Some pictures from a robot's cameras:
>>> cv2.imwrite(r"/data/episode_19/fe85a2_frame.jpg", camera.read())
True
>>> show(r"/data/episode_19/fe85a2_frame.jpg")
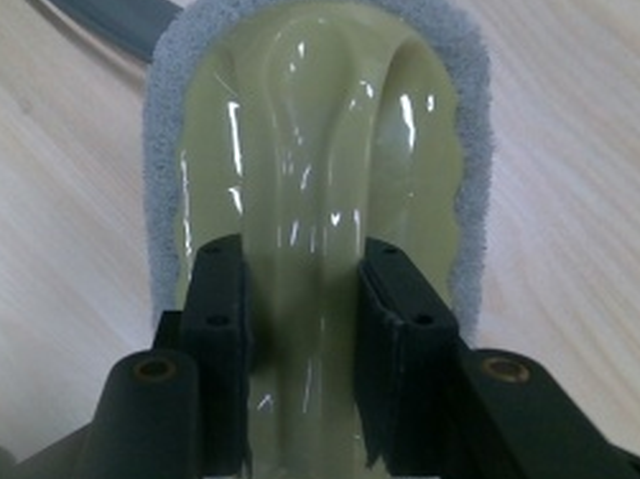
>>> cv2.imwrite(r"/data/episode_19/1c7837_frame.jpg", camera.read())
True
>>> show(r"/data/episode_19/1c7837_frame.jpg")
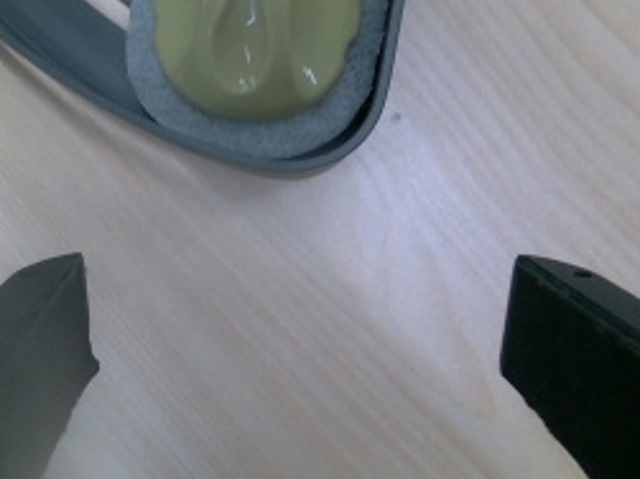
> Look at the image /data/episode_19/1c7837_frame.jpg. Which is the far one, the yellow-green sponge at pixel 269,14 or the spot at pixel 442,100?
the spot at pixel 442,100
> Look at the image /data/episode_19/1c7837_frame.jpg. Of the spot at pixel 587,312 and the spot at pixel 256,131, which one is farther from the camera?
the spot at pixel 256,131
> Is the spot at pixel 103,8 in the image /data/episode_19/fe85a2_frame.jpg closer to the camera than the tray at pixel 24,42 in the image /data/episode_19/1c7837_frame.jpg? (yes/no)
no
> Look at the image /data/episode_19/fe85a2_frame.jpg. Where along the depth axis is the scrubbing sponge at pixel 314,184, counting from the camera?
9.5 centimetres
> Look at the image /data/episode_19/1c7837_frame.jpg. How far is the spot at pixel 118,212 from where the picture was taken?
19.6 centimetres
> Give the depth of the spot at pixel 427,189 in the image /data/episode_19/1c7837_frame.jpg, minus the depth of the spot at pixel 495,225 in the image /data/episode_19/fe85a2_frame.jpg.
-4.2 centimetres
